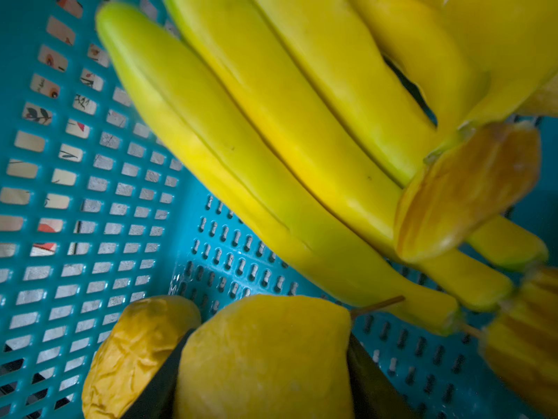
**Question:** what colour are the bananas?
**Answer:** they're yellow with some green tints.

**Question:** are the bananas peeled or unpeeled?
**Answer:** unpeeled

**Question:** Estimate the distance between the camera and the wrinkled yellow fruit at (x=136, y=352). No need to be exact. Answer in a sentence.
**Answer:** Along the camera's viewing axis, the wrinkled yellow fruit at (x=136, y=352) is 0.11 m out.

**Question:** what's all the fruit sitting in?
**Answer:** a blue plastic basket with holes

**Question:** Distance from camera to pixel (x=342, y=109): does it exceed 0.05 m? Reply YES or NO.
**Answer:** YES

**Question:** Checking: how far is pixel (x=73, y=121) from pixel (x=393, y=195)? No need to be exact. Tell me briefly.
**Answer:** The Euclidean distance from pixel (x=73, y=121) to pixel (x=393, y=195) measures 0.14 m.

**Question:** Length of the straight line joining the wrinkled yellow fruit at (x=136, y=352) and pixel (x=481, y=372)? No need to be exact. Answer in a sentence.
**Answer:** Going straight from the wrinkled yellow fruit at (x=136, y=352) to pixel (x=481, y=372) covers 0.17 m.

